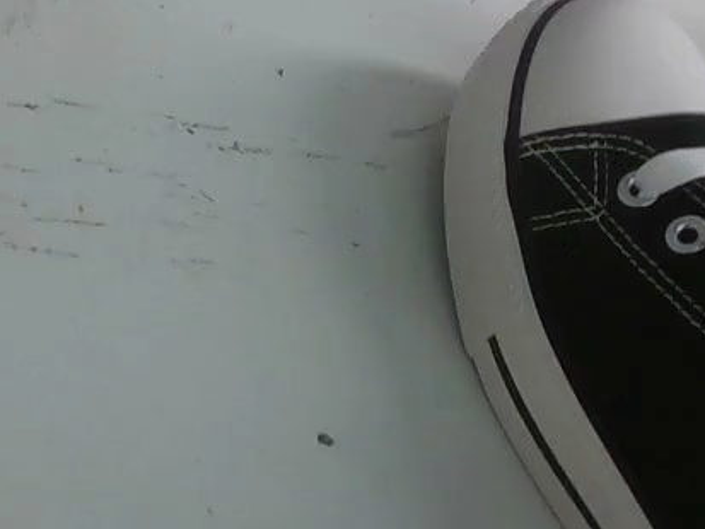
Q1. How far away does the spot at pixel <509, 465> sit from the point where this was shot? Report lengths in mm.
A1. Roughly 380 mm.

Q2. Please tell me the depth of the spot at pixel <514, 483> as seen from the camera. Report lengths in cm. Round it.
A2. Roughly 38 cm.

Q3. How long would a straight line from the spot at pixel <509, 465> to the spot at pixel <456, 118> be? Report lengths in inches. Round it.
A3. Roughly 4 in.

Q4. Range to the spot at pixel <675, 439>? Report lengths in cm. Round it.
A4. Roughly 35 cm.

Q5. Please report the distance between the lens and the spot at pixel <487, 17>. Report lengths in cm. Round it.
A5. Roughly 49 cm.

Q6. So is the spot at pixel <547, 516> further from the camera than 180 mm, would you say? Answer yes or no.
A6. Yes.

